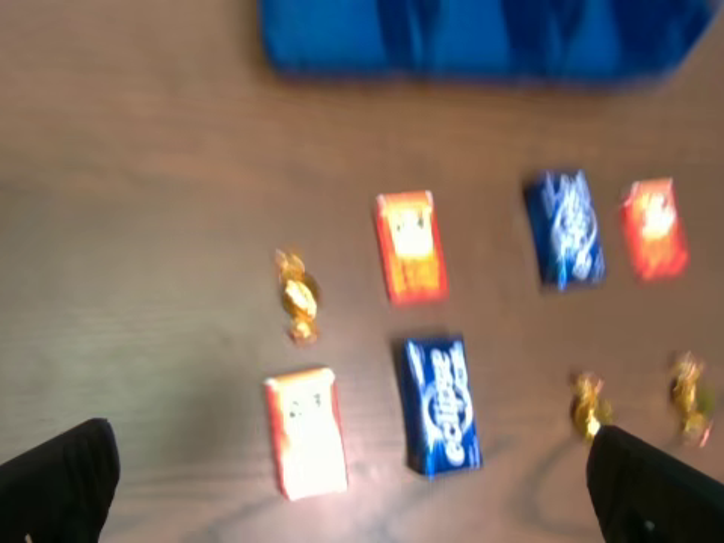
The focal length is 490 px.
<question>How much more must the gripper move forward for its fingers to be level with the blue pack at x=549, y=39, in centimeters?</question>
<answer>33.1 cm.</answer>
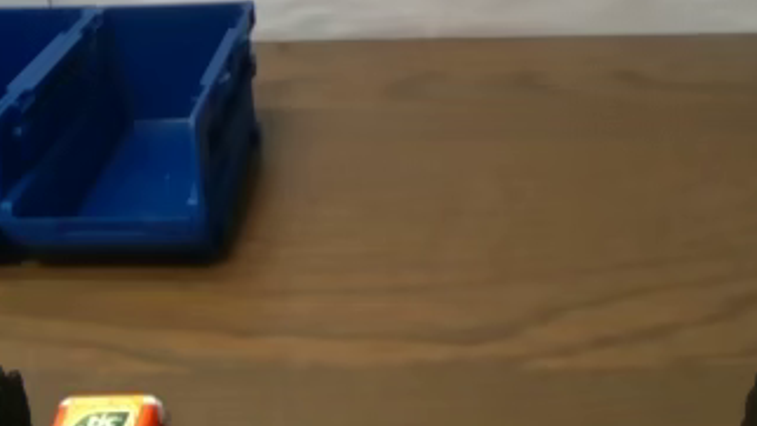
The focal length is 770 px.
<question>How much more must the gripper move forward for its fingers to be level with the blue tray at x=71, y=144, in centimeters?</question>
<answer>28.6 cm.</answer>
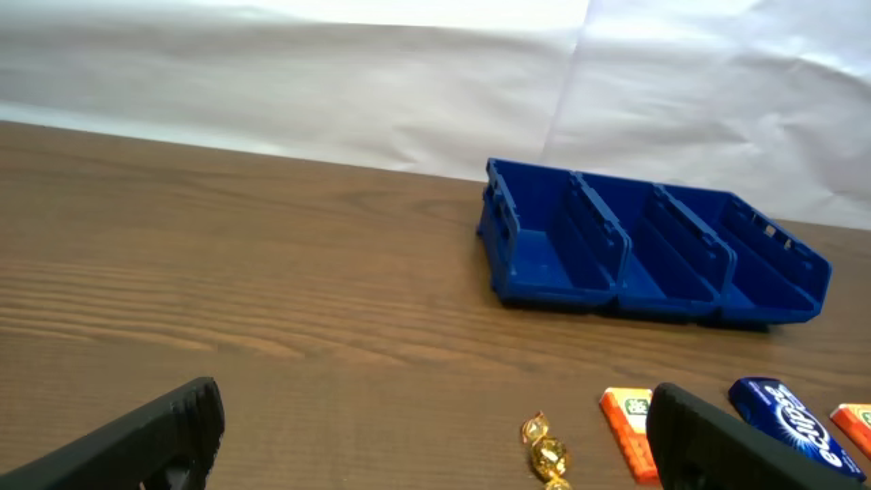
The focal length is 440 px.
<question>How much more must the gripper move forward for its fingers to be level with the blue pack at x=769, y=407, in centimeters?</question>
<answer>16.7 cm.</answer>
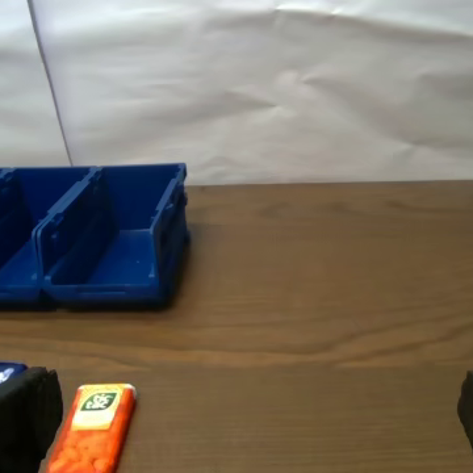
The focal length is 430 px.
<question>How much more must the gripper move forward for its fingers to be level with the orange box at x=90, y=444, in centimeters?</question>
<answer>8.8 cm.</answer>
